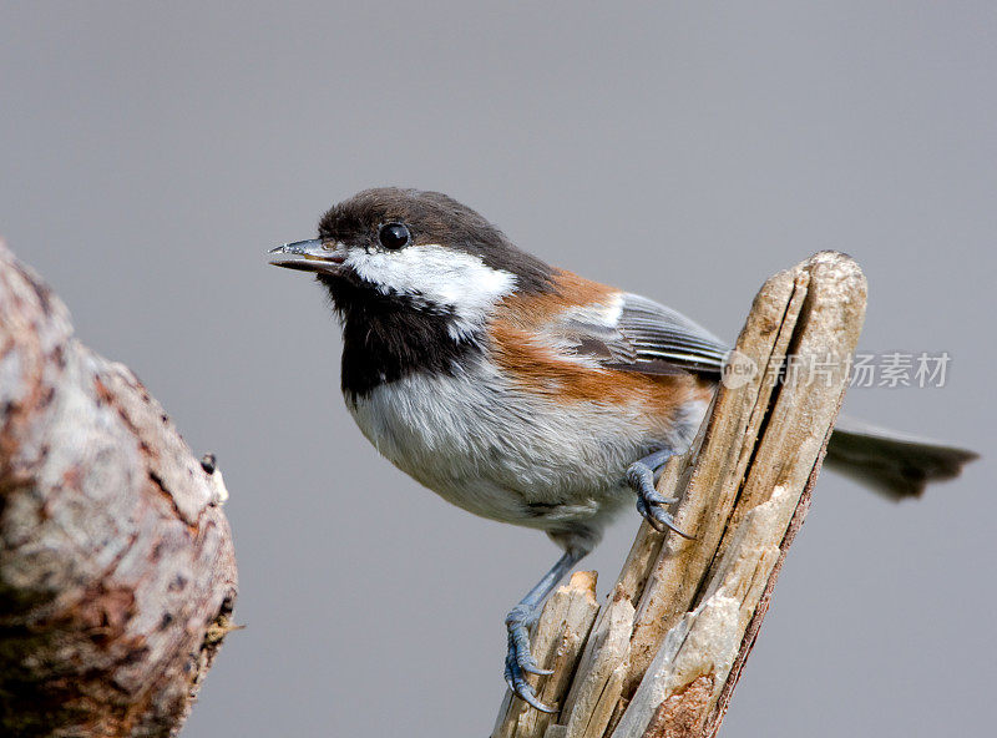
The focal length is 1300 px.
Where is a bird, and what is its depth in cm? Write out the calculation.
Position in the image: (529, 382)
Edges: (269, 257), (917, 491)
Span in pixels = √((917 − 269)² + (491 − 257)²) = 689 px
True span ≈ 9.8 cm
Depth = focal length × true span ÷ span in pixels = 1300 × 9.8 ÷ 689 = 18.5 cm
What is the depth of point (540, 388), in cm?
18.0
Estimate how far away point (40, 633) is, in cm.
12.5
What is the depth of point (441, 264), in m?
0.183
